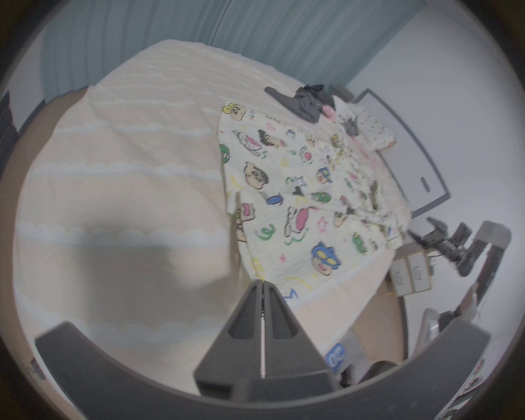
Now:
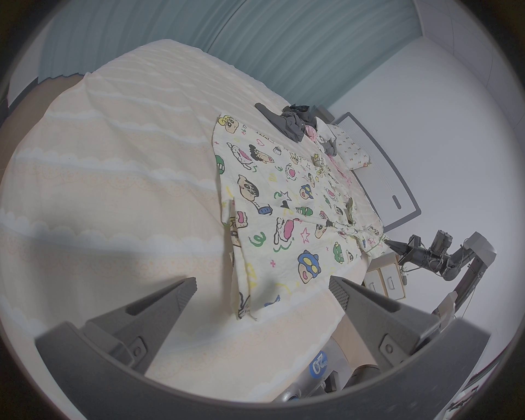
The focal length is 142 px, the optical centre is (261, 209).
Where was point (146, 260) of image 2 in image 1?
[151, 254]
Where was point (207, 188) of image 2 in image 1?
[211, 179]
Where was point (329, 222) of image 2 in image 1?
[350, 209]
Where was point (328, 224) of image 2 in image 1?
[349, 211]
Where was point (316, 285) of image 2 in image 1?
[332, 279]
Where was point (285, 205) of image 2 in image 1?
[298, 192]
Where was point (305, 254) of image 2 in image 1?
[319, 247]
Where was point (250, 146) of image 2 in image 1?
[259, 131]
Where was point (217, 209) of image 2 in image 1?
[222, 199]
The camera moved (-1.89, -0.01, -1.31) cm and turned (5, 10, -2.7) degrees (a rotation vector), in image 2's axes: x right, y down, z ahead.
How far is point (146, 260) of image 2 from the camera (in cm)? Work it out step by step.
Match in image 1: (151, 254)
Lens distortion: too large to triangulate
Depth by eye ≈ 8.9 cm
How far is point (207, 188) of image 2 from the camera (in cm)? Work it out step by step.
Match in image 1: (211, 179)
Lens distortion: small
With the camera's turn undone = (211, 179) rotated by (-5, -10, 2.7) degrees = (183, 187)
Disparity in x = 183 − 207 = -24 px
Pixels from centre = 183 − 261 = -78 px
Depth = (focal length × move right − pixels from centre × move ahead) / disparity = (142 × (-1.89) − (-78) × (-1.31)) / (-24) = (-268.38 − 102.18) / (-24) = -370.56 / (-24) = 15.4 cm
